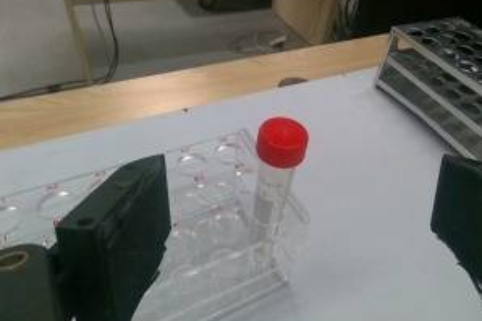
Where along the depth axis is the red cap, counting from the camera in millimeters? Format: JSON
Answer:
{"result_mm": 144}
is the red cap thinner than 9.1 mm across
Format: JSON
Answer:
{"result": false}
